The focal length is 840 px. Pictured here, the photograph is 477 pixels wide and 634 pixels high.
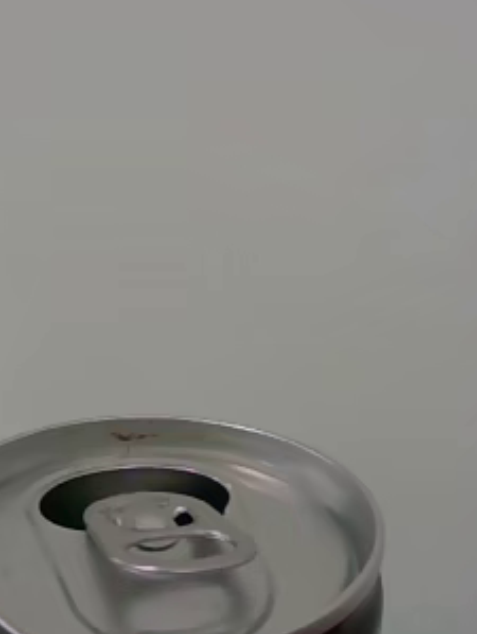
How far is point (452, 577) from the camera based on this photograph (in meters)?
0.284

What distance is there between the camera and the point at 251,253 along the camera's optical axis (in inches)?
11.84

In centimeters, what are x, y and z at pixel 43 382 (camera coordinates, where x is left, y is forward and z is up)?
(8.6, 36.2, -2.9)

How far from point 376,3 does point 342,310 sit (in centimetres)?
9.5

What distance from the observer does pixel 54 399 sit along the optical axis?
0.361 m

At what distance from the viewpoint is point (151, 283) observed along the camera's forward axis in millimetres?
324

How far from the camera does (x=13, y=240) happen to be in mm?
356

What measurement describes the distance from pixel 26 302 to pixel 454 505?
0.637ft

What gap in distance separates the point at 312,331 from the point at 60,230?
117mm

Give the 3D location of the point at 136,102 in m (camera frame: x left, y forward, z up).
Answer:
(0.038, 0.314, 0.078)

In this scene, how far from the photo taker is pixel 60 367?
35.5 cm

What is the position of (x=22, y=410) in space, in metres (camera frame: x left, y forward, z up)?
(0.099, 0.371, -0.043)

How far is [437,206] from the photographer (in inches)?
10.51

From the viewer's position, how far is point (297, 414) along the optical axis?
0.303 m

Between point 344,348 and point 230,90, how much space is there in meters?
0.097

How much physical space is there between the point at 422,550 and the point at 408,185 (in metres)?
0.122

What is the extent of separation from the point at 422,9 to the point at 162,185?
0.107 m

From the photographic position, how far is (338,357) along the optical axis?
0.291m
